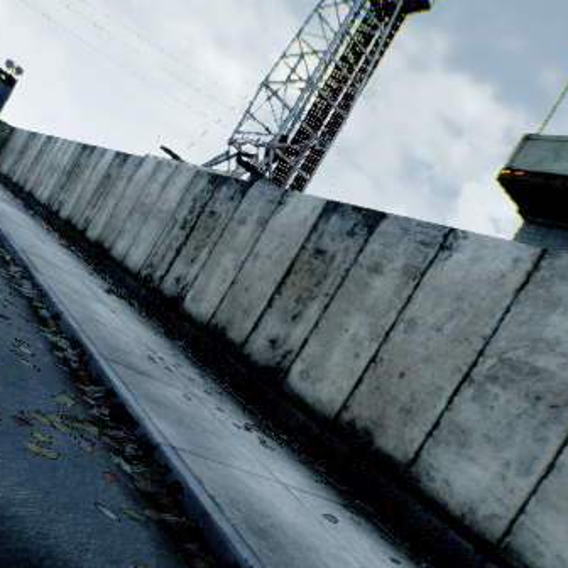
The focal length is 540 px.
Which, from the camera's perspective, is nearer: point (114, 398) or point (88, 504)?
point (88, 504)

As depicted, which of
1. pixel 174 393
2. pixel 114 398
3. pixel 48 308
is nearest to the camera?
pixel 114 398

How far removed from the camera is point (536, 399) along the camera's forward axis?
543 cm

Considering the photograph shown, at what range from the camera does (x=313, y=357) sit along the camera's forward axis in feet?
25.1

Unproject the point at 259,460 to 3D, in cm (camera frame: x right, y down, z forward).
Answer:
(-26, 181, 535)

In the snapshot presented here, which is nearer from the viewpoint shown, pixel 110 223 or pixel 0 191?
pixel 110 223

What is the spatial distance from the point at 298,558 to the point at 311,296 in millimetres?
5020

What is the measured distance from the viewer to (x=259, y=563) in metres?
3.08

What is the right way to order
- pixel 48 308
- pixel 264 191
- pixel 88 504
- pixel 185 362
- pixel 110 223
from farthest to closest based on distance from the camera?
pixel 110 223 → pixel 264 191 → pixel 185 362 → pixel 48 308 → pixel 88 504

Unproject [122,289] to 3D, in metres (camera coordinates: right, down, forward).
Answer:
(-3.90, 0.18, 12.64)

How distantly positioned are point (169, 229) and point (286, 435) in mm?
6875

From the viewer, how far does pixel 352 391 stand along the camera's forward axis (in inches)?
272

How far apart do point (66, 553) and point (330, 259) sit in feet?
21.0

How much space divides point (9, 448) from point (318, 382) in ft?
15.8

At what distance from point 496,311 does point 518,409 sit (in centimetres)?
115

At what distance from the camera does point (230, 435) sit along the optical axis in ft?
18.5

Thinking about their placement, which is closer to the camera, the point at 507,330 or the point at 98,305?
the point at 507,330

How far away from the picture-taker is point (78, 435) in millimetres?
3832

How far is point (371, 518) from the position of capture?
577 centimetres

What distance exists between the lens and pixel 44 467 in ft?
10.1

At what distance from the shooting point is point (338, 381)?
7137mm

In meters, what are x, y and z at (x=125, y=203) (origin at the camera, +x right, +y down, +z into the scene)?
(-4.51, -2.20, 15.14)

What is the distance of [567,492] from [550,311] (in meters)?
1.80
